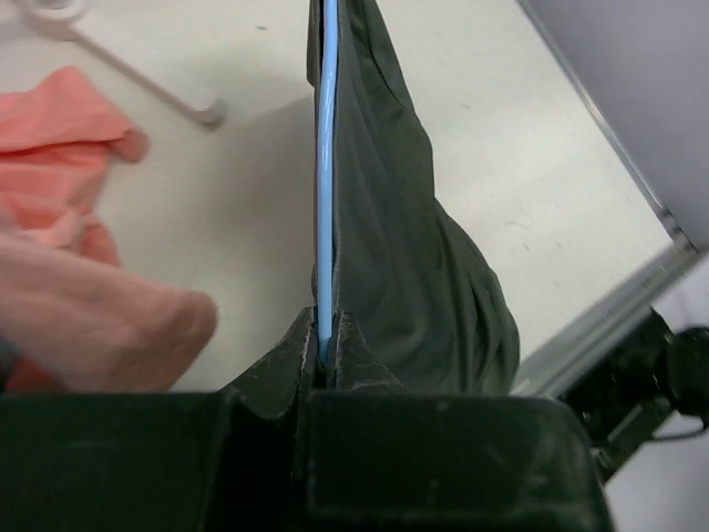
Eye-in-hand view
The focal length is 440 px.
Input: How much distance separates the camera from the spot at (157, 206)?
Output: 41.9 cm
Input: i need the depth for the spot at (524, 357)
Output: 49.8 cm
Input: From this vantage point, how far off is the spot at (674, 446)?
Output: 53.3 cm
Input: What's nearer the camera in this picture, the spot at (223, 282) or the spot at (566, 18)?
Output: the spot at (223, 282)
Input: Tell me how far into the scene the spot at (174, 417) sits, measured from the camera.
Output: 3.4 cm
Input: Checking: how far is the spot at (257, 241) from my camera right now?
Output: 44.0 cm
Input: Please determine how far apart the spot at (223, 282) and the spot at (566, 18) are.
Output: 64.5 cm
